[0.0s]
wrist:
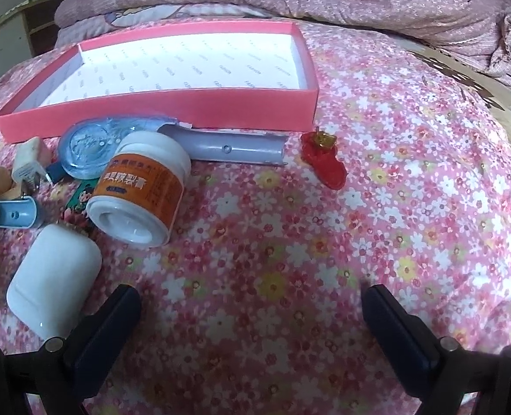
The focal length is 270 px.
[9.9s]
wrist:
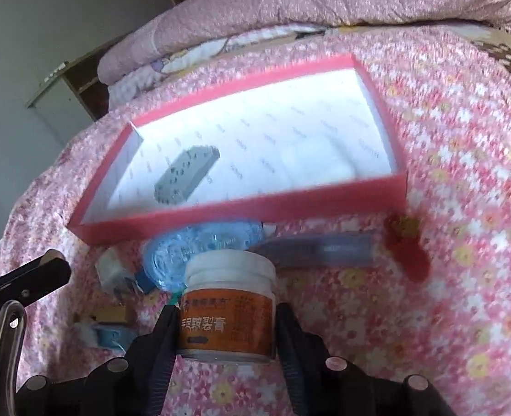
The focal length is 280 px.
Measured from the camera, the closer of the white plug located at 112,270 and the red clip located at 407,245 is the red clip.
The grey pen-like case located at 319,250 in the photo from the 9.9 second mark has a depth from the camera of 15.4 centimeters.
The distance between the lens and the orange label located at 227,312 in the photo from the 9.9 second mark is 9.7 centimeters.
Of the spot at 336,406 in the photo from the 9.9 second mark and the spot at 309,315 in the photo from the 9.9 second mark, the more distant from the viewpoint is the spot at 309,315 in the photo from the 9.9 second mark.
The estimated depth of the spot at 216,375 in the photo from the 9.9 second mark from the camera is 13.4 centimeters.
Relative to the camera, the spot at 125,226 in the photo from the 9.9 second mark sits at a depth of 20.4 centimeters.
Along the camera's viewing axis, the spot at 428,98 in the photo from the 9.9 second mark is 19.5 centimeters out.
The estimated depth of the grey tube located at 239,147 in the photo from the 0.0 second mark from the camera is 14.7 centimeters.
